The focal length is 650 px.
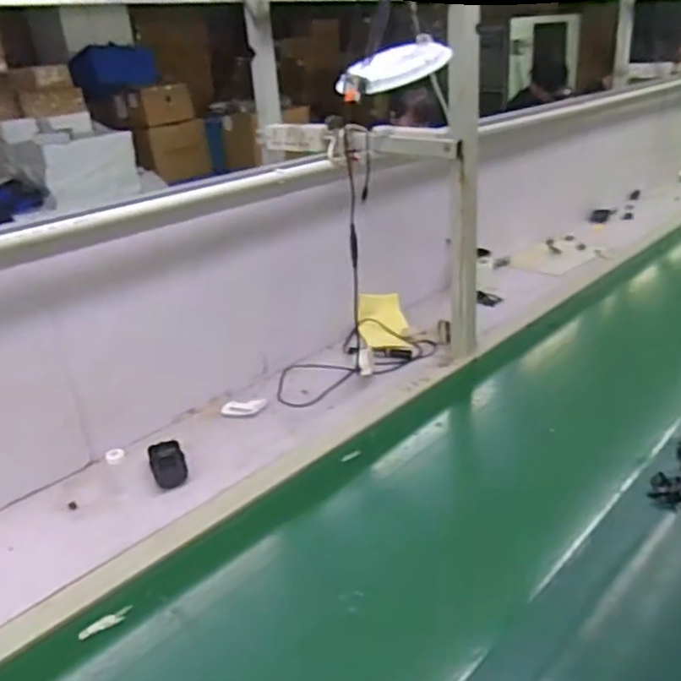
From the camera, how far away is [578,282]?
170.6 centimetres

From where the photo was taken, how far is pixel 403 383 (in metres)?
1.21

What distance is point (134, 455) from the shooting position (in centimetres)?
103.9

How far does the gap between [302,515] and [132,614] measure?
0.26m

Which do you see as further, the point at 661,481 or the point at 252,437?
the point at 252,437

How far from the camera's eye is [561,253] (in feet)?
6.05

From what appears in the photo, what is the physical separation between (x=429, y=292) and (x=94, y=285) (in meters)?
0.81

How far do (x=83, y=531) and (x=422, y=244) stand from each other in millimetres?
933

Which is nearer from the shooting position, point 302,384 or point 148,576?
point 148,576

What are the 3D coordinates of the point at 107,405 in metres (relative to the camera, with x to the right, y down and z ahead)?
(-0.377, 0.105, 1.050)

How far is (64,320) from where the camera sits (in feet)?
3.17

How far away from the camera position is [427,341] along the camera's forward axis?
1360mm

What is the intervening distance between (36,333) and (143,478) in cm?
26.6

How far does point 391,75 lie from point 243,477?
2.052 feet

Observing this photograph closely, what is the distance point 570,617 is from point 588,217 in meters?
1.64

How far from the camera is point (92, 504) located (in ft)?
3.11

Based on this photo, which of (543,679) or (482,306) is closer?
(543,679)

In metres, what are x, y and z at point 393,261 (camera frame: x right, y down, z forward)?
(0.123, -0.184, 1.511)

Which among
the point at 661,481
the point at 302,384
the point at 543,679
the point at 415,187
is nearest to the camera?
the point at 543,679

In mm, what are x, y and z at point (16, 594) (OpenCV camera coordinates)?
(-400, 314, 802)

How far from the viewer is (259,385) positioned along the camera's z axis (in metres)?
1.24

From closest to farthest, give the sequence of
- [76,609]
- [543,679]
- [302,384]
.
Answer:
[543,679] → [76,609] → [302,384]

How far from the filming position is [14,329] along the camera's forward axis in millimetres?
922
